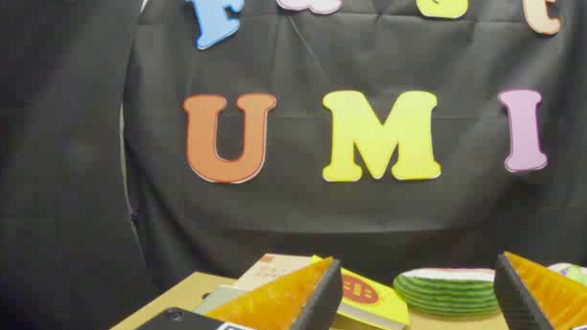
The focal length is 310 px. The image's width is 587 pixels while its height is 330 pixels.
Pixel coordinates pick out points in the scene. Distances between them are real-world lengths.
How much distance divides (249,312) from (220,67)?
100.7 cm

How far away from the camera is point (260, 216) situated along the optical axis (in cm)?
95.6

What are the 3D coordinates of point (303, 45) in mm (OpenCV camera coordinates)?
(11, -429, 918)

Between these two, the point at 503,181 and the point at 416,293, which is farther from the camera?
the point at 503,181

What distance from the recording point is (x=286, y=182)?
93.4 cm

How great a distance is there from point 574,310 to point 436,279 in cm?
62.5

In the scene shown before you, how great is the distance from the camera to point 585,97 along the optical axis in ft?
2.130

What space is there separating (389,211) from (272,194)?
0.357 metres

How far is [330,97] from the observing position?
89.9cm

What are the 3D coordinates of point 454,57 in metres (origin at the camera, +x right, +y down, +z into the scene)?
(0.482, -0.387, 0.803)

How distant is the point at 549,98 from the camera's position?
0.704 metres

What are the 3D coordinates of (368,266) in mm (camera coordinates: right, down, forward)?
(206, 362, 883)

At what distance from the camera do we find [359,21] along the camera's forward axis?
2.875 ft

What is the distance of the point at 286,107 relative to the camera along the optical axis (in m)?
0.931

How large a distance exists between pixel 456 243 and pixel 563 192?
420 millimetres

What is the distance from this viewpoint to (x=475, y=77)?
2.564ft

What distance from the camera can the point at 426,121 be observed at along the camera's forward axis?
2.735 feet

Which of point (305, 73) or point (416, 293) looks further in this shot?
point (305, 73)

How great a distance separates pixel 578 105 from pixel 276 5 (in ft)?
3.724

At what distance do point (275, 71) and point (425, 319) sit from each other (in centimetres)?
91.9

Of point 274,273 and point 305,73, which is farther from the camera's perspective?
point 305,73
